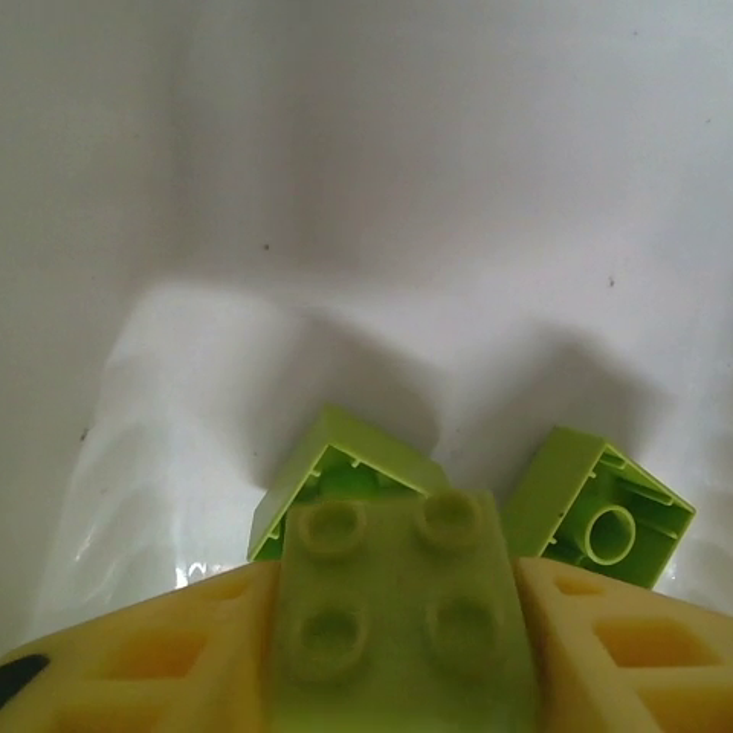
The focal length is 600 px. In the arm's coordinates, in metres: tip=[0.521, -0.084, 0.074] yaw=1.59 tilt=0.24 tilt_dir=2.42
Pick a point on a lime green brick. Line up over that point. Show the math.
Lime green brick: pixel (400, 634)
Spot straight below the gripper: (401, 585)
Offset right in the image ≈ -0.003 m
Offset up in the image ≈ 0.005 m, after correcting for the viewing angle (in raw pixels, the point is below the landing spot)
Image right, in the arm's axes = (cos(yaw), sin(yaw)) = (cos(1.59), sin(1.59)) = (-0.019, 1.000)
Image up, in the arm's axes = (-sin(yaw), cos(yaw)) = (-1.000, -0.019)
Move = offset right * image right + offset up * image up = -0.003 * (-0.019, 1.000) + 0.005 * (-1.000, -0.019) = (-0.005, -0.003) m
Goal = tip + move = (0.521, -0.084) + (-0.005, -0.003) = (0.516, -0.087) m
Distance to move = sqrt((-0.005)^2 + (-0.003)^2) = 0.006 m
Lined up to begin with (within 0.02 m)? 0.006 < 0.02, so yes
